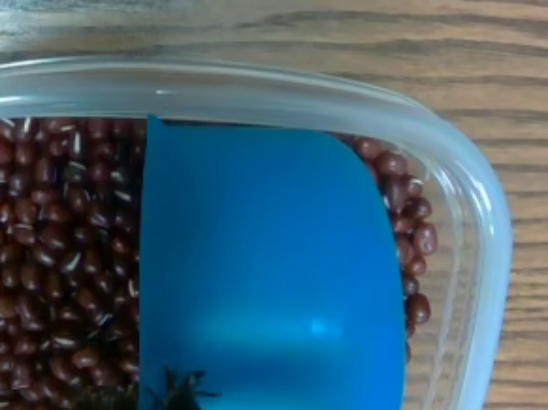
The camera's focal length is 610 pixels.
What's the z-distance of pixel (349, 113) from the camera?
=> Approximately 5 inches.
What's the z-distance of pixel (522, 34) from the camera?
=> Approximately 9 inches.
What's the z-distance of pixel (208, 14) from the camera?
=> Approximately 8 inches.
What's the z-distance of pixel (29, 377) from the camera?
=> Approximately 6 inches.
What's the z-distance of pixel (209, 59) from the camera?
=> Approximately 8 inches.
What's the z-distance of pixel (501, 345) from the camera?
=> Approximately 10 inches.
Based on this photo, what's the distance between pixel (179, 66) and pixel (349, 113)?
=> Approximately 3 inches.
Could you work out the distance between pixel (29, 377) and pixel (522, 34)?
=> Approximately 8 inches.
